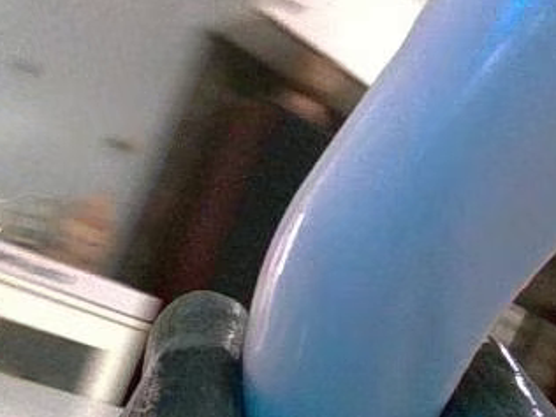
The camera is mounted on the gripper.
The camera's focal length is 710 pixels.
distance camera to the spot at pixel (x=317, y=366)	6.4 cm
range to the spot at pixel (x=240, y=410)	7.1 cm
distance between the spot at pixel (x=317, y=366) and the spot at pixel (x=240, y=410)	1.1 cm
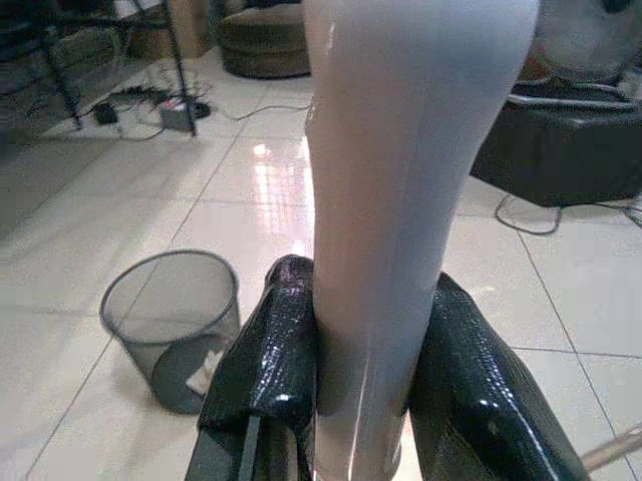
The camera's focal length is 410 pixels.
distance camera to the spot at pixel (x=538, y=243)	115.7 cm
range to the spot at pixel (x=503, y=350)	6.6 cm
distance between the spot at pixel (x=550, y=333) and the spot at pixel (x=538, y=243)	33.4 cm
